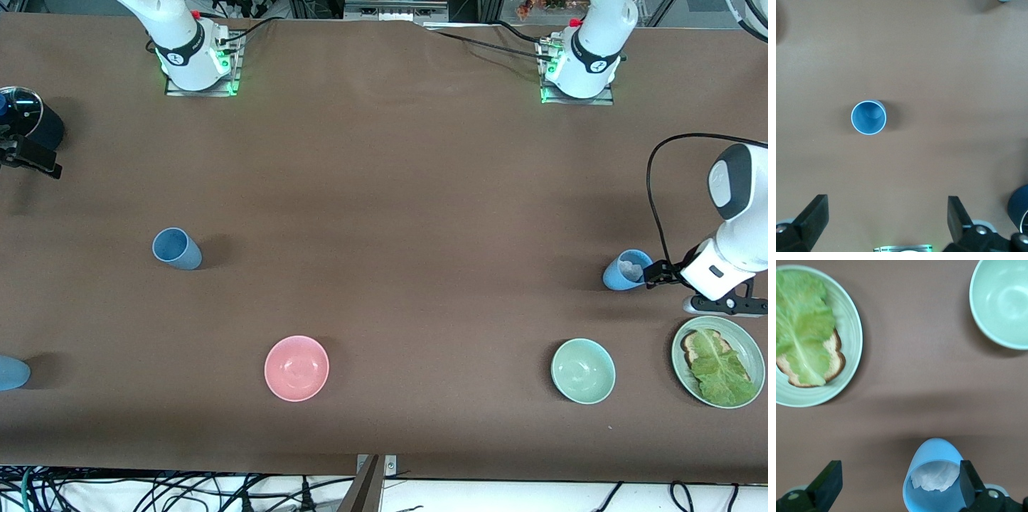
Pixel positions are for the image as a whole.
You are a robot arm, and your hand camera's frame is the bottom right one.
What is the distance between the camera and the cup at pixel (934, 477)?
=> In camera coordinates, the cup at pixel (934, 477) has a depth of 26.9 centimeters.
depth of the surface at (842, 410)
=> The estimated depth of the surface at (842, 410) from the camera is 32.7 centimeters.
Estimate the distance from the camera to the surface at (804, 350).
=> In camera coordinates, the surface at (804, 350) has a depth of 28.7 centimeters.
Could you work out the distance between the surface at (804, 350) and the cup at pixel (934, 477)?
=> Going straight from the surface at (804, 350) to the cup at pixel (934, 477) covers 24.8 centimeters.
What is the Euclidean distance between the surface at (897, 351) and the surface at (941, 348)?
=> The estimated distance from the surface at (941, 348) to the surface at (897, 351) is 6.6 centimeters.
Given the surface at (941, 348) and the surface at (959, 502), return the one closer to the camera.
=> Between the surface at (941, 348) and the surface at (959, 502), the lens is nearest to the surface at (959, 502).
